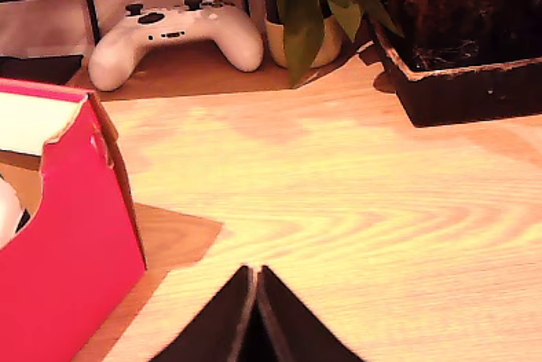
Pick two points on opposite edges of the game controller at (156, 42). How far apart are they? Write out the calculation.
True size ≈ 15.0 cm
Edge pixels: (93, 51), (256, 28)
Size in pixels = √((256 − 93)² + (51 − 28)²) = 165 px
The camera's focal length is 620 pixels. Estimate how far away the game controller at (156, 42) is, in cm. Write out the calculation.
Distance from the camera = focal length × true size ÷ size in pixels = 620 × 15.0 ÷ 165 = 56.4 cm
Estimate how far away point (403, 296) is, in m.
0.305
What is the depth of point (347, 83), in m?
0.514
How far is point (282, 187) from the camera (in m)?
0.398
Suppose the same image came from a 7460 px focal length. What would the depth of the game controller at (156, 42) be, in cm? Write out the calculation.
Distance from the camera = focal length × true size ÷ size in pixels = 7460 × 15.0 ÷ 165 = 678.2 cm
